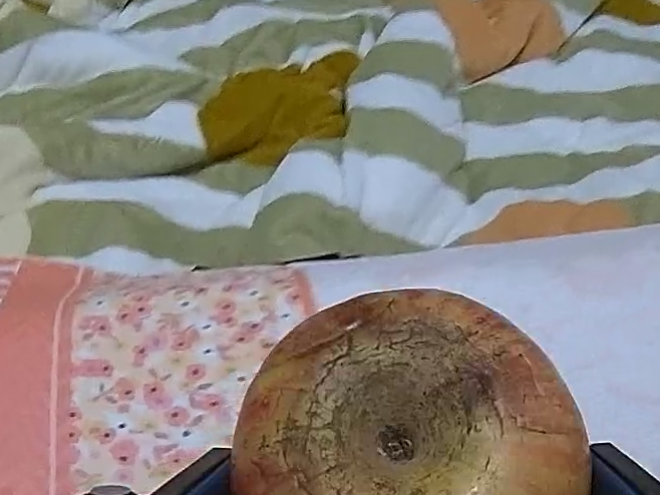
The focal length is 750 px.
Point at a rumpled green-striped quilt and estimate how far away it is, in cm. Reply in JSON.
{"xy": [211, 93], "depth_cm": 74.1}
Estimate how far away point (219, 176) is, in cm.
67.1
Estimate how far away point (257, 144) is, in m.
0.699
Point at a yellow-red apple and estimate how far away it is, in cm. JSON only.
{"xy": [408, 469], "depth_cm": 12.0}
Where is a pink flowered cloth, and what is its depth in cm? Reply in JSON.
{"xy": [13, 352], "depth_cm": 28.2}
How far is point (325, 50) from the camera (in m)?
0.832
